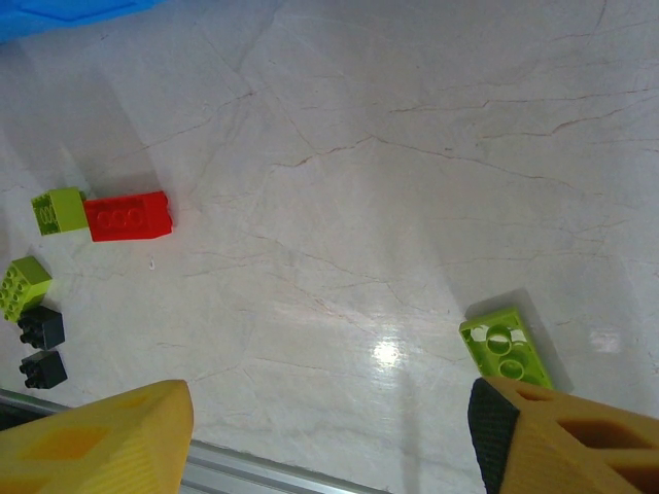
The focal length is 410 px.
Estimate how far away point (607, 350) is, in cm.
20.9
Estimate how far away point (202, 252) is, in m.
0.298
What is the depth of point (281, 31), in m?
0.232
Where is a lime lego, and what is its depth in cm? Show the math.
Position in the image: (505, 347)
Endpoints: (478, 369), (532, 343)
Size in the image = √((532 − 478)² + (369 − 343)²) = 60 px
Real size ≈ 3.3 cm
Depth = focal length × real size / size in the image = 410 × 3.3 / 60 = 22.6 cm
